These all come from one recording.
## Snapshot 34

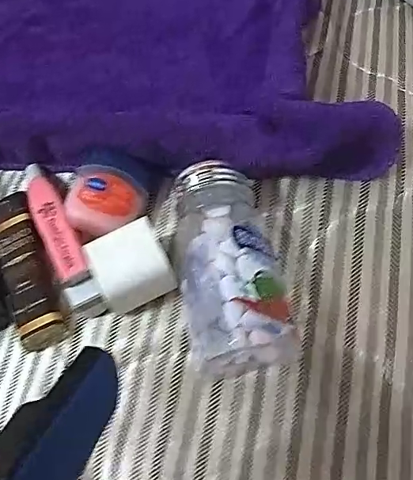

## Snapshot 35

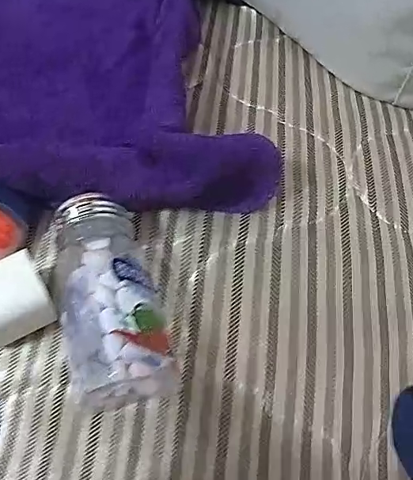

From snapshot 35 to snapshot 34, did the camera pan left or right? left
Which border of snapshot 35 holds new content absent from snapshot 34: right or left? right
